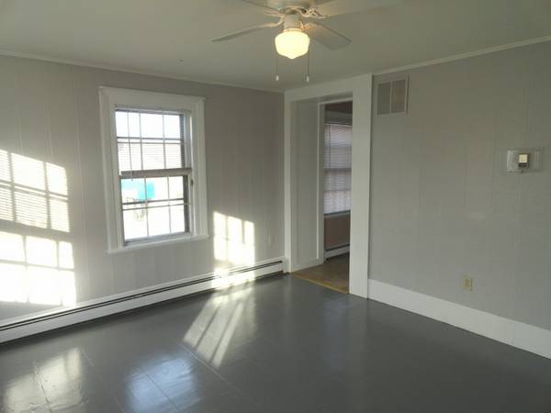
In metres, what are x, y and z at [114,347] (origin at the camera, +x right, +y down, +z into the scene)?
(-1.31, 1.14, 3.05)

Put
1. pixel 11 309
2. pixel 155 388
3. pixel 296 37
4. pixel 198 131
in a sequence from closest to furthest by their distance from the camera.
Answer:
pixel 296 37 < pixel 155 388 < pixel 11 309 < pixel 198 131

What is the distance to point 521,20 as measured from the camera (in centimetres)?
238

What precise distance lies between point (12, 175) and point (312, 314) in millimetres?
2885

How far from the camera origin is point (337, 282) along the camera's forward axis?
182 inches

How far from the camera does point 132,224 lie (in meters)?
3.81

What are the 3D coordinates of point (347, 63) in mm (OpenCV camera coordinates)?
(661, -1310, 3445)

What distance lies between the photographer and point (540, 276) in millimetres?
2869

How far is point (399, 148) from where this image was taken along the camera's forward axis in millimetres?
3684

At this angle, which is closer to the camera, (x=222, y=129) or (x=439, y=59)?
(x=439, y=59)

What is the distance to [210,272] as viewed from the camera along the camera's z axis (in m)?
4.33

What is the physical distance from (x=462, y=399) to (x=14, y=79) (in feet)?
13.1

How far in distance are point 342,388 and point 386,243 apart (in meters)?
1.76

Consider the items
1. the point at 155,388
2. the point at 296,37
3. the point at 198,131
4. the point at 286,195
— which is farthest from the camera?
the point at 286,195

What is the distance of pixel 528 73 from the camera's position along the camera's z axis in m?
2.83

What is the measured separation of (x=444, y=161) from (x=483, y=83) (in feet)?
2.26

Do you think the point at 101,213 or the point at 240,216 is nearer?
the point at 101,213

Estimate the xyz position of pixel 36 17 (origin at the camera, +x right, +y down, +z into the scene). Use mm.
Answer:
(-1448, -1142, 2273)

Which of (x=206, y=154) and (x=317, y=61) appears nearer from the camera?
(x=317, y=61)

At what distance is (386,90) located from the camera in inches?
147

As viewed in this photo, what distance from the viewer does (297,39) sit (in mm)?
1847

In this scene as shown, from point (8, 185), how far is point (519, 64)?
4.11 metres

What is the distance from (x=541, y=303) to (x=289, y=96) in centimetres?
339
